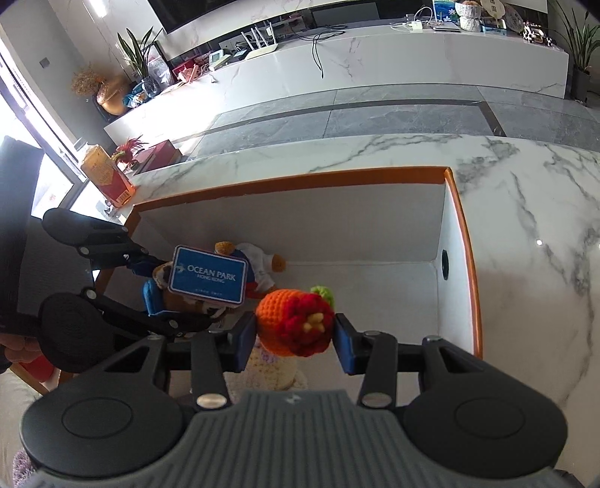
Prompt: distance camera the marble table at <525, 225>
Spell it out. Not visible? Then just say n/a.
Response: Twenty-three centimetres

Prompt: Find the real distance, not the image one, between pixel <116, 297> and the red flower at <296, 327>. Spell it out. Not visible? Then just say n/a.
Response: Twenty-one centimetres

Prompt: Where in the image can you see a drink bottle? Not visible? Then just say n/a.
Response: <107, 176>

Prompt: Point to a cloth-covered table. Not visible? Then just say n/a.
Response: n/a

Prompt: Give me the range from the camera to pixel <143, 349>. Spell it out.
Response: Eight centimetres

